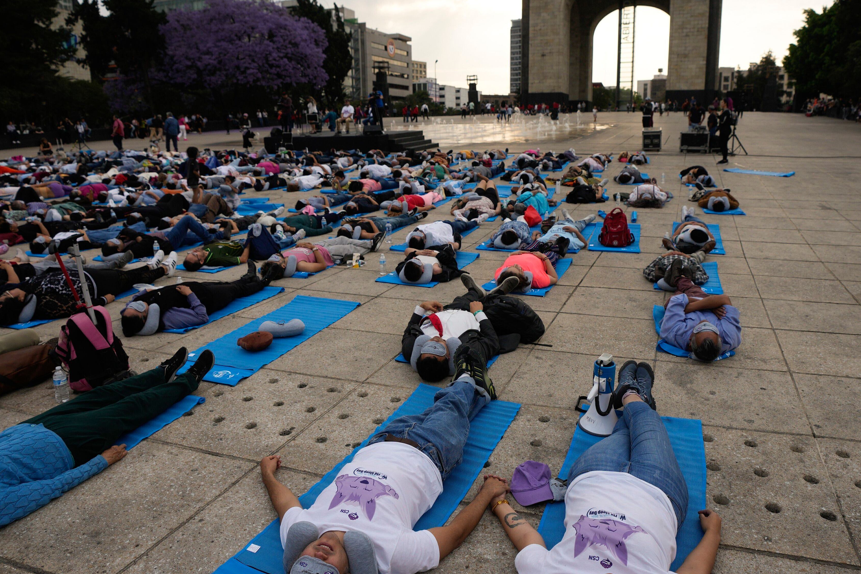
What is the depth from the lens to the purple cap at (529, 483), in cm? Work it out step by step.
Edges: (531, 460), (531, 505)
True size across the line of sight ≈ 28.8 cm
Size in pixels = 505 − 460 = 45 px
Focal length ≈ 560 px
Distance = focal length × true size / size in pixels = 560 × 28.8 / 45 = 358.4 cm
